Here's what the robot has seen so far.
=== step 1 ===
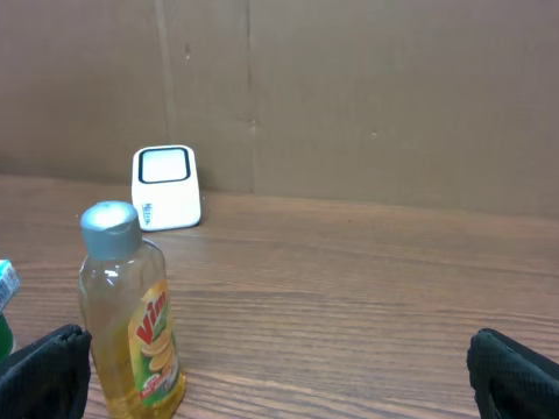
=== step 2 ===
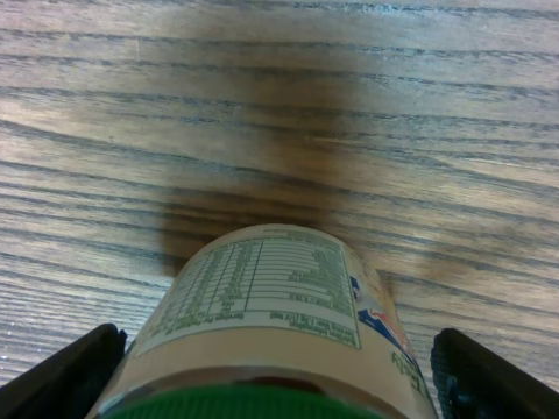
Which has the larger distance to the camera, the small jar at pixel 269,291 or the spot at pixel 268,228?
The spot at pixel 268,228 sits farther back.
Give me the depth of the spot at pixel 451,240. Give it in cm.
It's 10.6 centimeters away.
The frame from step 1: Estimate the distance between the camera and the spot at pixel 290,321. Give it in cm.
I'd estimate 36.9 centimeters.
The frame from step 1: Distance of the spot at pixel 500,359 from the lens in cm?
That's 8.2 centimeters.
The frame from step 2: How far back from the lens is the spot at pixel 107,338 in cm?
Roughly 8.9 centimeters.
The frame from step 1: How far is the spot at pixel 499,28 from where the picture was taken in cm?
Close to 48.5 centimeters.
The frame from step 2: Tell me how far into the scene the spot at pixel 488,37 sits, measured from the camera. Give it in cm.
8.9 centimeters, roughly.
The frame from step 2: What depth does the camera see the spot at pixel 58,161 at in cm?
About 10.6 centimeters from the camera.
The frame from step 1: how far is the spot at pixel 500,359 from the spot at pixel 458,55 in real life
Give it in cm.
Roughly 52.9 centimeters in a straight line.
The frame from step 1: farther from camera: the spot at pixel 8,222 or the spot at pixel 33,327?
It's the spot at pixel 8,222.
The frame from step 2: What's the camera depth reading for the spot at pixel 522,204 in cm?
Approximately 10.2 centimeters.
